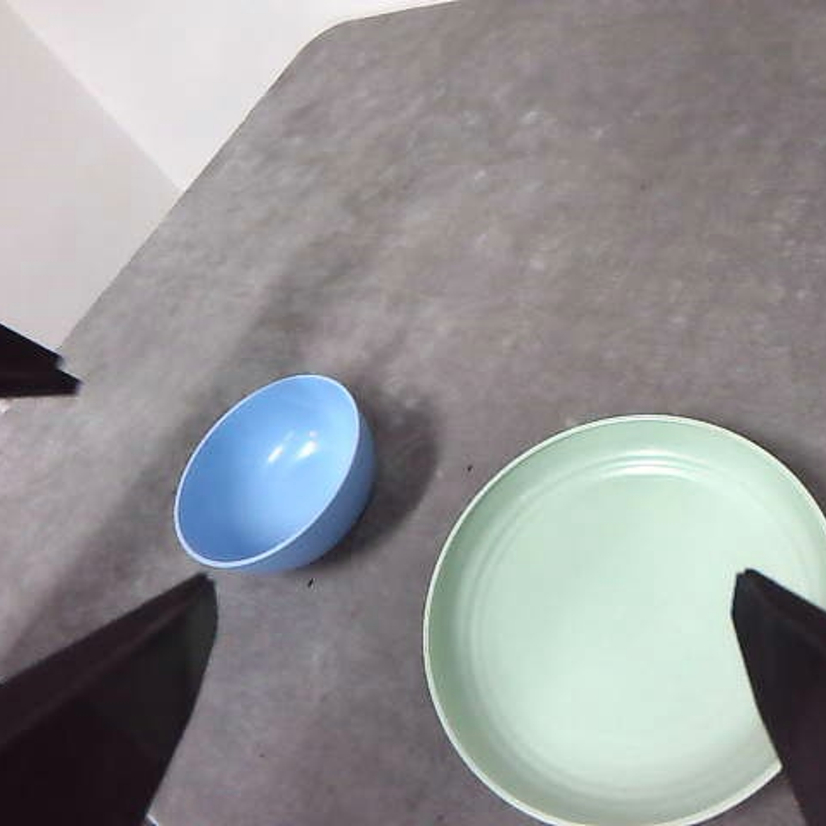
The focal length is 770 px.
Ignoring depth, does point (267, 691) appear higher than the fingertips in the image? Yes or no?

No

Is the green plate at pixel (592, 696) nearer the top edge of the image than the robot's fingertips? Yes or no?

No

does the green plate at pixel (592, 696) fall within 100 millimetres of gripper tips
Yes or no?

No

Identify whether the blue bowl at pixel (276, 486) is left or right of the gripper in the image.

Left

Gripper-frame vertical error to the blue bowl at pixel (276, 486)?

168 millimetres down

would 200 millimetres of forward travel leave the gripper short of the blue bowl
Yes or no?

Yes

